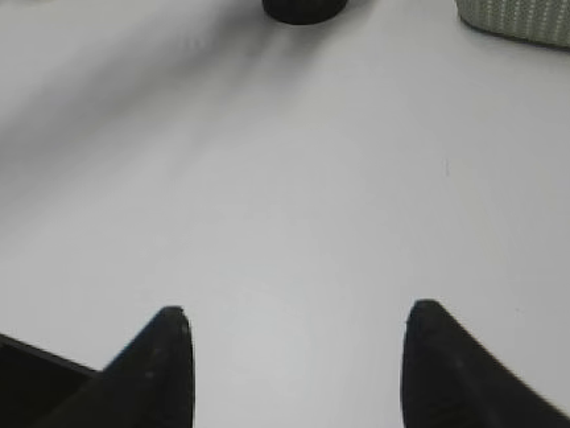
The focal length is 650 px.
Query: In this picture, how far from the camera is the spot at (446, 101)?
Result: It's roughly 18.0 inches from the lens.
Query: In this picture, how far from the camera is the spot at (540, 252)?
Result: It's roughly 14.8 inches from the lens.
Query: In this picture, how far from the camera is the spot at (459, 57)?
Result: It's roughly 19.0 inches from the lens.
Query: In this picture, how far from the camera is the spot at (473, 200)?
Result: It's roughly 15.9 inches from the lens.
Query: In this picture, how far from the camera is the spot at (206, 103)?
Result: It's roughly 19.0 inches from the lens.
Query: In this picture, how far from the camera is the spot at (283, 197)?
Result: It's roughly 16.6 inches from the lens.
